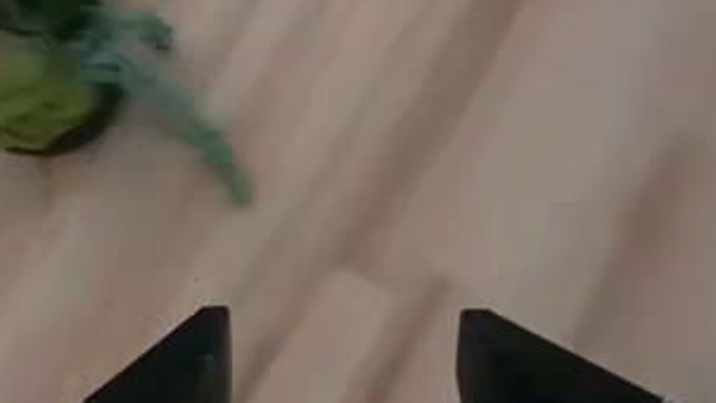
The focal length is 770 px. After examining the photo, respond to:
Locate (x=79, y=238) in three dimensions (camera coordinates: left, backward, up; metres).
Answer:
(0.167, -0.443, -0.022)

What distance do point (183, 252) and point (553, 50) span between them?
9.80 inches

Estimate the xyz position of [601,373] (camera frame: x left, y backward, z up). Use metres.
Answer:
(-0.026, -0.086, -0.019)

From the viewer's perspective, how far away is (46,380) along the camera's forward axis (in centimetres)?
42.5

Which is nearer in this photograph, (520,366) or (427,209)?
(520,366)

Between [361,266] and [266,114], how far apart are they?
10.8 cm

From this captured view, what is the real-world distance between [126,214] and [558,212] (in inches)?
9.86

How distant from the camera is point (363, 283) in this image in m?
0.439

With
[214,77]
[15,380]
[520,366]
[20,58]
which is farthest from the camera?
[214,77]

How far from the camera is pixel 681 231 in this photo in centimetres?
44.7

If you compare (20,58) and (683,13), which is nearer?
(20,58)

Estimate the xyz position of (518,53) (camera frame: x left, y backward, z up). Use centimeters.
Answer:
(-9.3, -47.1, 8.8)

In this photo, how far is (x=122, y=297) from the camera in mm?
436

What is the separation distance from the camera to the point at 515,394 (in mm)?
87

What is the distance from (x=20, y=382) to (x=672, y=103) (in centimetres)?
41.1

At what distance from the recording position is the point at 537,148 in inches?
18.01

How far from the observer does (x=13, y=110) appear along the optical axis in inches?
14.92

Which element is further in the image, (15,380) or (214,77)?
(214,77)

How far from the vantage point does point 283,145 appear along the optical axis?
1.500 ft

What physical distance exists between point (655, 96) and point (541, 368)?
41.5 centimetres

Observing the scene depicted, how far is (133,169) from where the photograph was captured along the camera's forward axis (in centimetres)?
45.3

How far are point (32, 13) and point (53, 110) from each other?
0.165ft

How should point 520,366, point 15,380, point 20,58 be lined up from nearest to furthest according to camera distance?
1. point 520,366
2. point 20,58
3. point 15,380
